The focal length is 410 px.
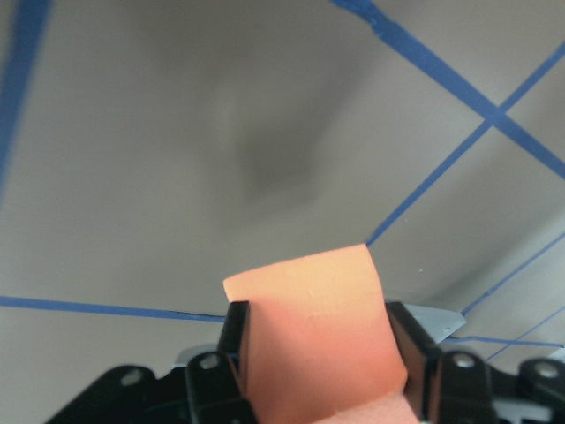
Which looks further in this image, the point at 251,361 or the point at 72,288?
the point at 72,288

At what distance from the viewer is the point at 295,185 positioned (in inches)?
8.34

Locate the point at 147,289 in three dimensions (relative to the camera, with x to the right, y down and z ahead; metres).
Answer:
(-0.082, 0.046, 0.239)

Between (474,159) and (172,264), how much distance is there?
186 millimetres

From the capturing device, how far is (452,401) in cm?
8.1

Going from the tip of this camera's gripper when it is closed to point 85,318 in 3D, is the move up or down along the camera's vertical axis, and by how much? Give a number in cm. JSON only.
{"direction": "down", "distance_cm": 2.4}

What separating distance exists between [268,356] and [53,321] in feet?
0.530

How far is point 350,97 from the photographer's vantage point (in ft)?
0.597

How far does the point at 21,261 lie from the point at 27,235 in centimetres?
1.9

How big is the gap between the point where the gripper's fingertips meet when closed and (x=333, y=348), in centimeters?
2.6

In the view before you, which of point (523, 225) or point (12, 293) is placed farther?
point (523, 225)

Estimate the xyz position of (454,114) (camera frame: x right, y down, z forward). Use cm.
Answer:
(8.4, -4.9, 21.1)

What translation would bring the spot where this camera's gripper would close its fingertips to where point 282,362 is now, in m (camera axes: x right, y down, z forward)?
(-0.014, 0.011, -0.026)

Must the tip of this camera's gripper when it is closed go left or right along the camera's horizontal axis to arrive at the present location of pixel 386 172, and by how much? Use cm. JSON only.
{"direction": "right", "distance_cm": 4.2}

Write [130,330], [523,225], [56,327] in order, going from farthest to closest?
[523,225] → [130,330] → [56,327]

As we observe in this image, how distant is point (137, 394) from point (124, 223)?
0.113 m

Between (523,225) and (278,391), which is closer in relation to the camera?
(278,391)

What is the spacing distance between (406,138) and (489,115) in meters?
0.049

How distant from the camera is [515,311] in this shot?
0.512m

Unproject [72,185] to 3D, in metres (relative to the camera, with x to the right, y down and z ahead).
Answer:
(-0.089, -0.010, 0.170)

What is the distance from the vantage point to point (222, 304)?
0.277 meters

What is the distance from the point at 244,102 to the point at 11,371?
0.755 feet

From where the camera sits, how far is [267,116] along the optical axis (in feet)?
0.575

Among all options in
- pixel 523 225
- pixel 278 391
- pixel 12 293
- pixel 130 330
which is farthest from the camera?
pixel 523 225

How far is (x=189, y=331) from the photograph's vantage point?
0.291 metres

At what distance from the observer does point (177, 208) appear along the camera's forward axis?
19.8 cm

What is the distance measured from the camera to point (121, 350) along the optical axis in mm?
280
